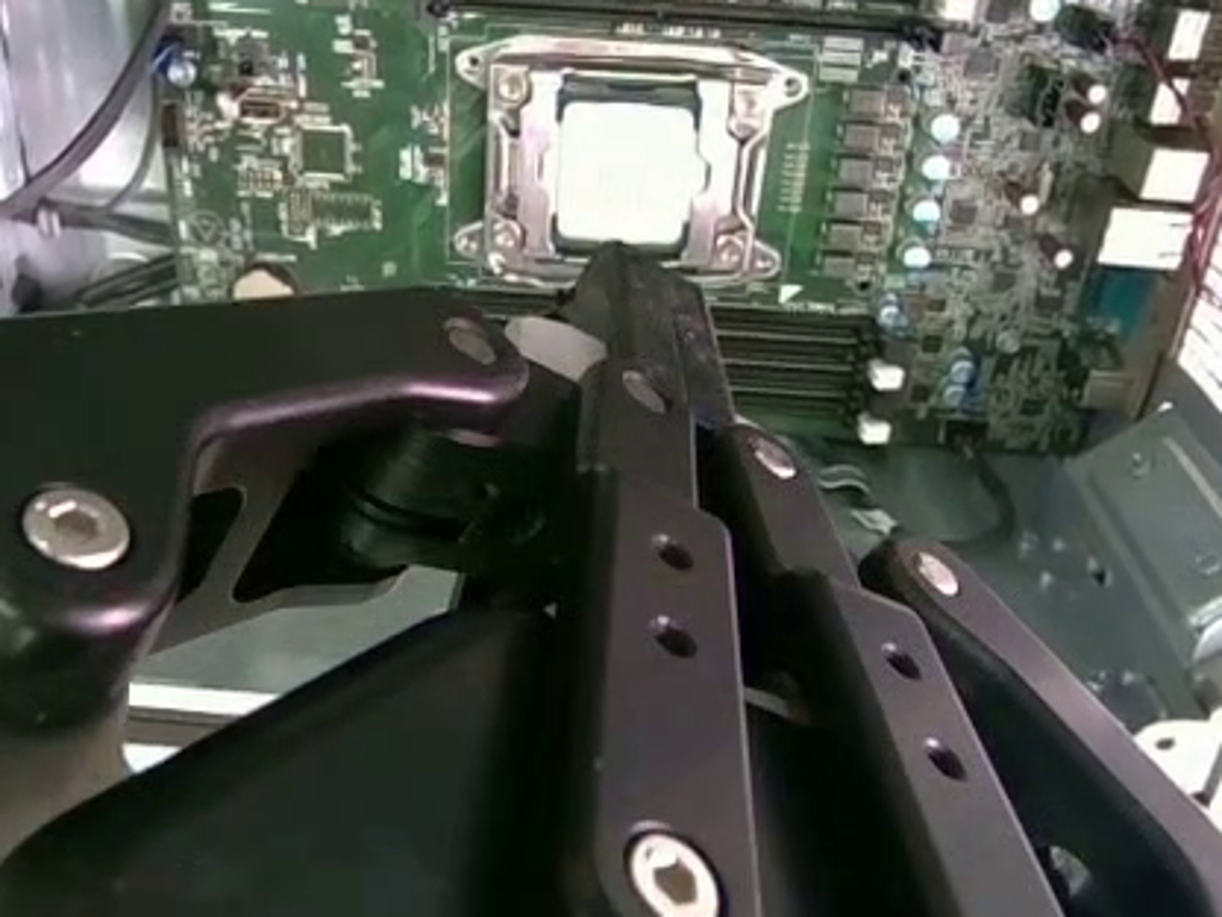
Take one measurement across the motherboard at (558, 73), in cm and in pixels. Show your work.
Actual span ≈ 29.0 cm
Opposite edges: (163, 73), (1144, 73)
Span in the image = 1144 − 163 = 981 px
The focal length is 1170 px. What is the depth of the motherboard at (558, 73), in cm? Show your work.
Depth = focal length × actual span ÷ span in the image = 1170 × 29.0 ÷ 981 = 34.6 cm
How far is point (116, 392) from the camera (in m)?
0.09
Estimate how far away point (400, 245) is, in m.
0.38
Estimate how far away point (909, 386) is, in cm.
38.8
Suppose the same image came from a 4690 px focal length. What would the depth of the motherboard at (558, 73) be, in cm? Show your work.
Depth = focal length × actual span ÷ span in the image = 4690 × 29.0 ÷ 981 = 138.6 cm
